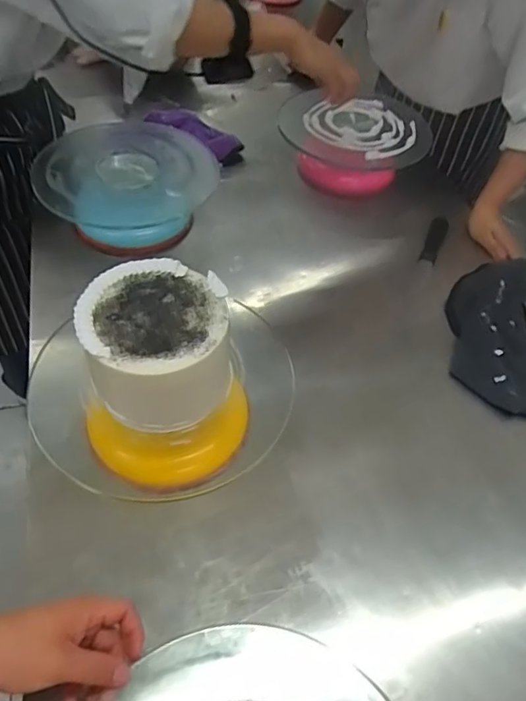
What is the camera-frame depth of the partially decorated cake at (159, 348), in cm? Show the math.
Opposite edges: (153, 259), (153, 432)
Real span across the view ≈ 18.3 cm
Apparent span = 432 - 259 = 173 px
Focal length ≈ 520 px
Depth = focal length × real span / apparent span = 520 × 18.3 / 173 = 55.0 cm
